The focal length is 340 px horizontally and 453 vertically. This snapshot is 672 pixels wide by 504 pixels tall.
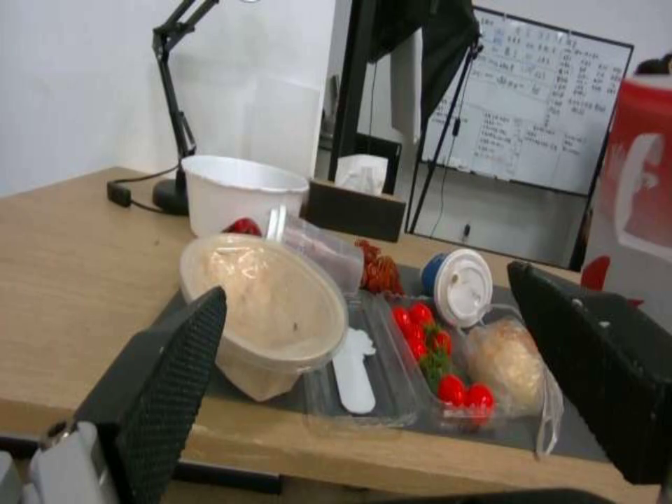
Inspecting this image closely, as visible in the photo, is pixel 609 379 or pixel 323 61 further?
pixel 323 61

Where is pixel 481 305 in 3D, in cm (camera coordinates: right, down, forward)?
(20.3, 4.9, 47.3)

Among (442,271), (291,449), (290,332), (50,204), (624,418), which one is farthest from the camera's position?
(50,204)

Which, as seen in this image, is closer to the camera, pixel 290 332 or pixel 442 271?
pixel 290 332

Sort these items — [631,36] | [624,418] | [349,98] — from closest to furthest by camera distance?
[624,418] < [349,98] < [631,36]

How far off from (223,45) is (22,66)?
45.1 centimetres

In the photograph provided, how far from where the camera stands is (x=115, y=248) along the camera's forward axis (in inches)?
18.26

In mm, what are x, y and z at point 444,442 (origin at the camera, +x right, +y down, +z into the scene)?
(93, 119, 293)

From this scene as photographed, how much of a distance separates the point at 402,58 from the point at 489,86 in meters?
1.427

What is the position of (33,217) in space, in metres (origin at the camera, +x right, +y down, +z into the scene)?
(-0.442, -0.045, 0.487)

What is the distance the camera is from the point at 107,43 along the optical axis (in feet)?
2.446

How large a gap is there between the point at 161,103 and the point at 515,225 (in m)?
3.060

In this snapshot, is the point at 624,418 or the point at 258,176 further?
the point at 258,176

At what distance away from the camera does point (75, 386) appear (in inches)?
10.15

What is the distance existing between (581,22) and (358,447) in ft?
10.395

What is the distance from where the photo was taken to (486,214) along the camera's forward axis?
3026 millimetres

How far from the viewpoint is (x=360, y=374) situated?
0.337 m

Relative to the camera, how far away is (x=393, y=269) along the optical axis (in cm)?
54.6

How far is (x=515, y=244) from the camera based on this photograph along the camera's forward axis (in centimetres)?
311.2

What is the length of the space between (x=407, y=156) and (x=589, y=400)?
2748 mm

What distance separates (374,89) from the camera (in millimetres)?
2588

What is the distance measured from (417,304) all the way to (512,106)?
8.309 ft

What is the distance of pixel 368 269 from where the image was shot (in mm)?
524
